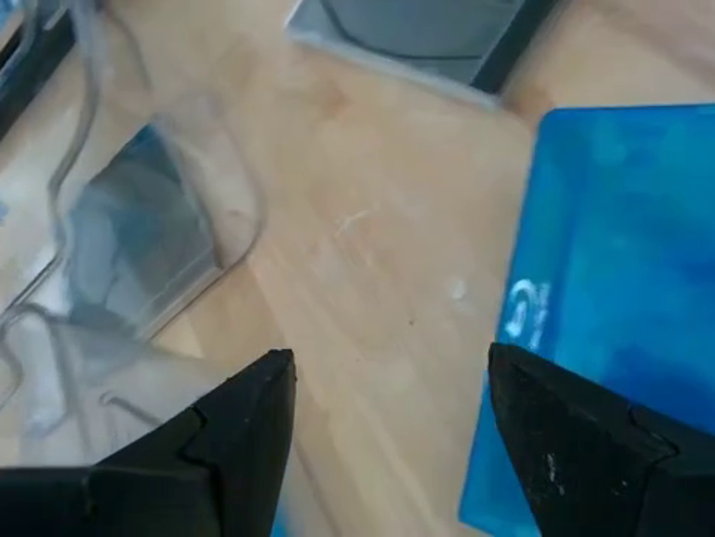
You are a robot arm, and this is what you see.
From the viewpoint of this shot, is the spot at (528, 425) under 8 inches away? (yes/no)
Yes

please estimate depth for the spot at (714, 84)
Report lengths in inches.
About 6.5 inches

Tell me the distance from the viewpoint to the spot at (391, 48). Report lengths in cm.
About 23.2 centimetres

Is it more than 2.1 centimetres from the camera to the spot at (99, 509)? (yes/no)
Yes

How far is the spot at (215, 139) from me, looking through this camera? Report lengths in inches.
About 11.4 inches

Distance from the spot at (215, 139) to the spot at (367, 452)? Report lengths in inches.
About 8.0 inches

